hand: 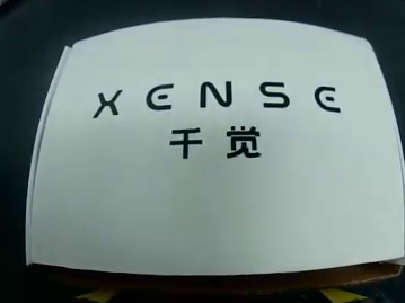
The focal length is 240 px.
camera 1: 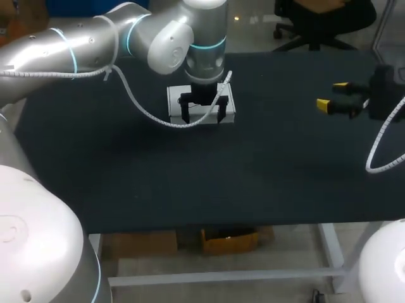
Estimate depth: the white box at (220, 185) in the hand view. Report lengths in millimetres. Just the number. 94
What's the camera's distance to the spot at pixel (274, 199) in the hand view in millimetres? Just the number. 90
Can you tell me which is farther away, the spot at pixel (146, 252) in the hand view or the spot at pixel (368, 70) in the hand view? spot at pixel (368, 70) in the hand view
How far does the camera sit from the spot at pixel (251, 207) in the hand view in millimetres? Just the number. 90
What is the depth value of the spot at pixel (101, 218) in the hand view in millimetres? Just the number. 93
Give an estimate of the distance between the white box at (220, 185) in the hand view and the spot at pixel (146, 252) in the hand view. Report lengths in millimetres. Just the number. 41
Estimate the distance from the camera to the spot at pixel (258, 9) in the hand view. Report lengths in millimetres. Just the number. 188
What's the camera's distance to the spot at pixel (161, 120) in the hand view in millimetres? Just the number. 105
